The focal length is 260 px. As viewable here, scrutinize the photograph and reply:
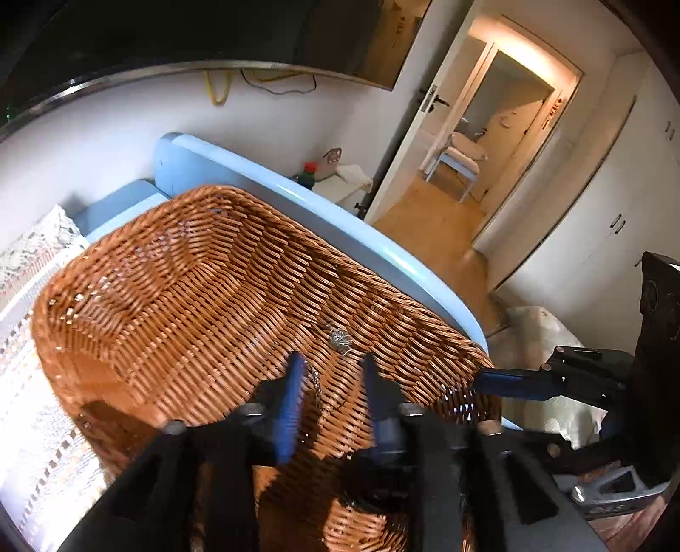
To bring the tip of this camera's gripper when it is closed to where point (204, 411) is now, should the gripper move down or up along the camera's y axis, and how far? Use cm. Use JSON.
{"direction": "down", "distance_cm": 3.9}

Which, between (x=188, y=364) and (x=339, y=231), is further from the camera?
(x=339, y=231)

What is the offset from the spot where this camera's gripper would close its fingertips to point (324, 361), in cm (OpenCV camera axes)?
(-0.8, 1.8, 5.8)

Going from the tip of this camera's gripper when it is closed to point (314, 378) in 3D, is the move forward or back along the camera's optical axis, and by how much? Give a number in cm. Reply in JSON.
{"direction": "forward", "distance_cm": 4.6}

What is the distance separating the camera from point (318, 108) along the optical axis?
0.515m

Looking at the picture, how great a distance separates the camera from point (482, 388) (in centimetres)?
13.6

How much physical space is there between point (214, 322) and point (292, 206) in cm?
10.5

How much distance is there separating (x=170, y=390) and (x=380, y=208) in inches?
64.90

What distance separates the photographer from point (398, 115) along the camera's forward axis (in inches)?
40.91

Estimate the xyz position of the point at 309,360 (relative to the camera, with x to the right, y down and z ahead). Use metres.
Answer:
(-0.018, 0.051, 0.185)

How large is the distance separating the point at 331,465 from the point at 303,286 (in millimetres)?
130

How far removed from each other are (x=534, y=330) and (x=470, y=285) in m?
0.940

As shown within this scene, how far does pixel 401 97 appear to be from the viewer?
2.936ft

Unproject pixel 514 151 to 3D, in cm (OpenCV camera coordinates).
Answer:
(223.4, -172.7, 236.5)

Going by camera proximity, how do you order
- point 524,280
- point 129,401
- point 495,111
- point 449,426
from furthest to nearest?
point 495,111, point 524,280, point 129,401, point 449,426

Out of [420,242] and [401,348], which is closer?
[401,348]

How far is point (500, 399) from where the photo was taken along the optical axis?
14.9 centimetres

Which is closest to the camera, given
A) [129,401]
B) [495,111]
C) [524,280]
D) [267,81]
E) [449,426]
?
[449,426]

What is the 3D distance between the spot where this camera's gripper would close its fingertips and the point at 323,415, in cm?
5.8

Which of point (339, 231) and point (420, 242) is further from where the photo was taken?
point (420, 242)

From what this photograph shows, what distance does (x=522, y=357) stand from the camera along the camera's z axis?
0.807 metres

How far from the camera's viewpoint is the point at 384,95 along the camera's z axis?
0.756m

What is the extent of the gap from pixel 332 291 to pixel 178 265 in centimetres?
12.8

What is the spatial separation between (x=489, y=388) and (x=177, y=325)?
0.214 meters

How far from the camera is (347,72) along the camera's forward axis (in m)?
0.340

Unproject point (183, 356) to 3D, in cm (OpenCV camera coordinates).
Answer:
(-10.2, 4.5, 15.2)

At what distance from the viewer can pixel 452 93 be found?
111.7cm
